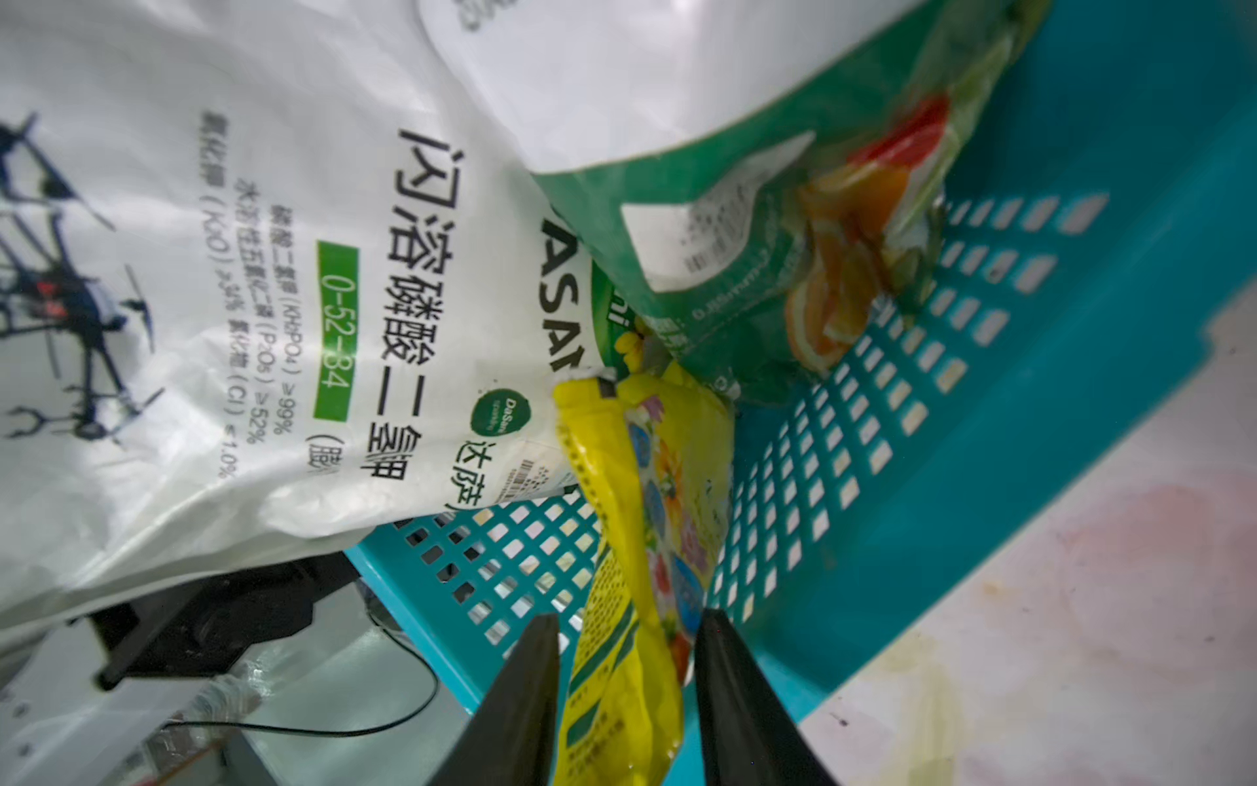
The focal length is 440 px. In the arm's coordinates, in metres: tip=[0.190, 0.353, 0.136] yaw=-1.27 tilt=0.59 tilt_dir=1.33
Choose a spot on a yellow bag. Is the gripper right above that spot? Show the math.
Yellow bag: pixel (617, 718)
Where the gripper would land: (625, 636)
Gap right in the picture ≈ 0.009 m
Gap up in the picture ≈ 0.001 m
Picture right, in the arm's axes = (cos(yaw), sin(yaw)) = (cos(-1.27), sin(-1.27)) = (0.296, -0.955)
Picture up, in the arm's axes = (-sin(yaw), cos(yaw)) = (0.955, 0.296)
Move = gap right * picture right + gap up * picture up = 0.009 * (0.296, -0.955) + 0.001 * (0.955, 0.296) = (0.004, -0.008) m
Goal = tip + move = (0.190, 0.353) + (0.004, -0.008) = (0.194, 0.345) m
Length of the move = sqrt(0.004^2 + (-0.008)^2) = 0.009 m
Lined up (within 0.02 m)? 0.009 < 0.02, so yes
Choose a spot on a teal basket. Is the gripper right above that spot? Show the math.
Teal basket: pixel (1102, 243)
Where the gripper would land: (625, 636)
Gap right in the picture ≈ 0.069 m
Gap up in the picture ≈ 0.074 m
Picture right, in the arm's axes = (cos(yaw), sin(yaw)) = (cos(-1.27), sin(-1.27)) = (0.296, -0.955)
Picture up, in the arm's axes = (-sin(yaw), cos(yaw)) = (0.955, 0.296)
Move = gap right * picture right + gap up * picture up = 0.069 * (0.296, -0.955) + 0.074 * (0.955, 0.296) = (0.091, -0.044) m
Goal = tip + move = (0.190, 0.353) + (0.091, -0.044) = (0.281, 0.309) m
Length of the move = sqrt(0.091^2 + (-0.044)^2) = 0.101 m
Lined up (within 0.02 m)? 0.101 >= 0.02, so no
